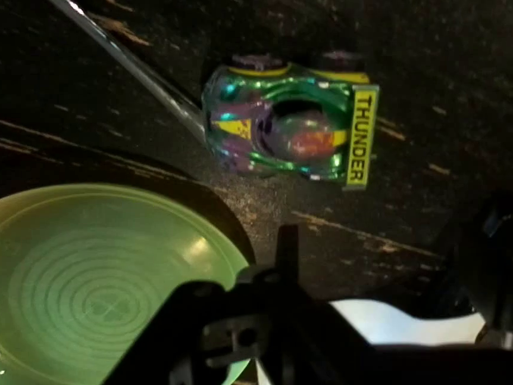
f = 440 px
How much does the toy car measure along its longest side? 3.2 in
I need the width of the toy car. 2.0 in
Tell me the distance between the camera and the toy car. 7.7 in
